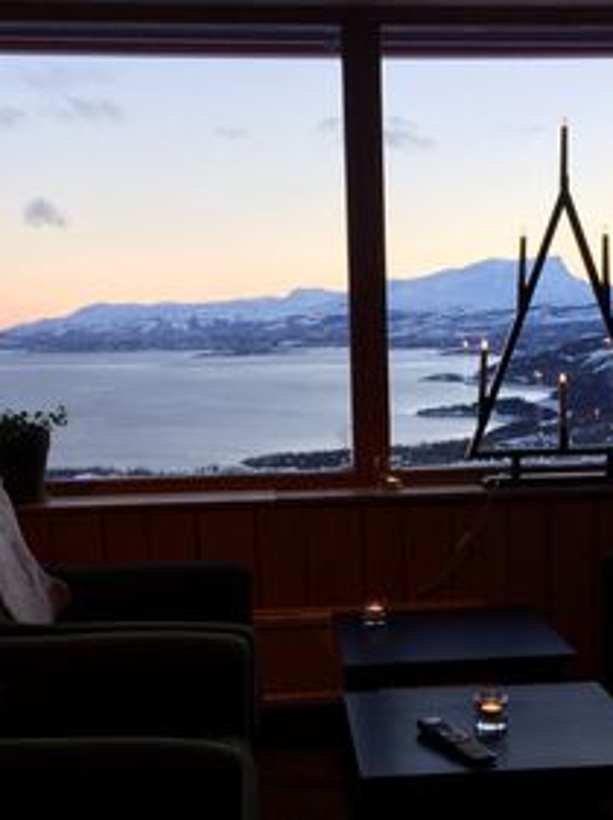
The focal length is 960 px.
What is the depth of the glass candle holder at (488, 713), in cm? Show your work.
Edges: (490, 687), (491, 740)
Actual size across the view ≈ 10.9 cm
Size in pixels = √((491 − 490)² + (740 − 687)²) = 53 px
Depth = focal length × actual size ÷ size in pixels = 960 × 10.9 ÷ 53 = 197.4 cm
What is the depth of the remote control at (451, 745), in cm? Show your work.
Edges: (417, 721), (494, 765)
Actual size across the view ≈ 17.1 cm
Size in pixels = √((494 − 417)² + (765 − 721)²) = 89 px
Depth = focal length × actual size ÷ size in pixels = 960 × 17.1 ÷ 89 = 184.4 cm
